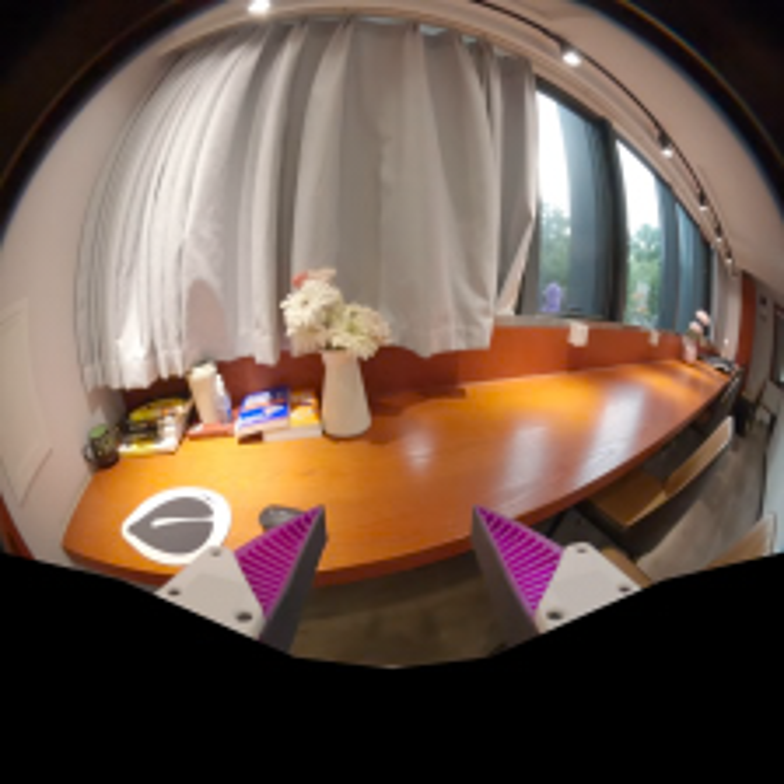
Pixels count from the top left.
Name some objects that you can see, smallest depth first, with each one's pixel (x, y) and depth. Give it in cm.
- black and white mat: [176, 523], 42.6 cm
- black computer mouse: [271, 516], 44.6 cm
- white flower bouquet: [316, 316], 58.3 cm
- white bottle: [201, 383], 68.7 cm
- white vase: [344, 404], 73.0 cm
- blue snack box: [271, 407], 76.4 cm

